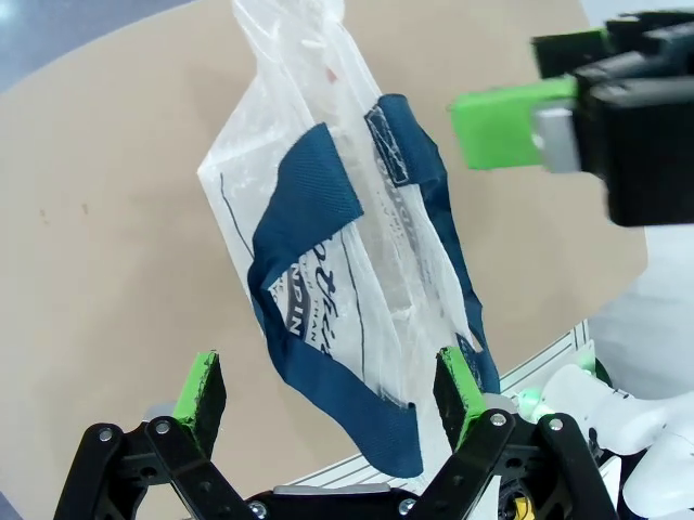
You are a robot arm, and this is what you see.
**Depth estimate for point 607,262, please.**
About 0.568 m from the camera.

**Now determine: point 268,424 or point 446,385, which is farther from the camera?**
Point 268,424 is further.

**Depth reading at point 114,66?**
0.347 m.

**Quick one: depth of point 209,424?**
Close to 0.116 m.

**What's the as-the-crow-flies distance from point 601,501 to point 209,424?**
Just about 0.116 m.

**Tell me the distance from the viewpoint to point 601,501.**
Depth: 0.067 m.

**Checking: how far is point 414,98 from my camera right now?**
Close to 0.448 m.

